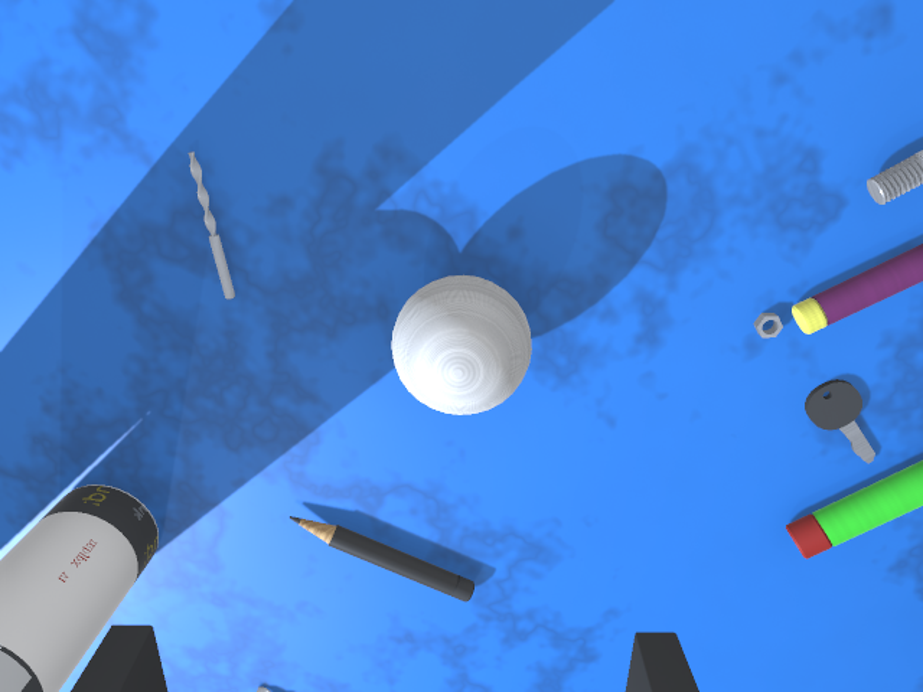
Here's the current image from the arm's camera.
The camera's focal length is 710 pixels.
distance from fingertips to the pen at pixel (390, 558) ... 0.230 m.
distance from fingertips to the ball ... 0.145 m.
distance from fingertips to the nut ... 0.235 m.
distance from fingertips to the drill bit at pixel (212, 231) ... 0.224 m.
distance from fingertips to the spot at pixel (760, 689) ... 0.336 m.
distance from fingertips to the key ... 0.266 m.
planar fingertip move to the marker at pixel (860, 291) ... Right by 0.174 m, up by 0.005 m.
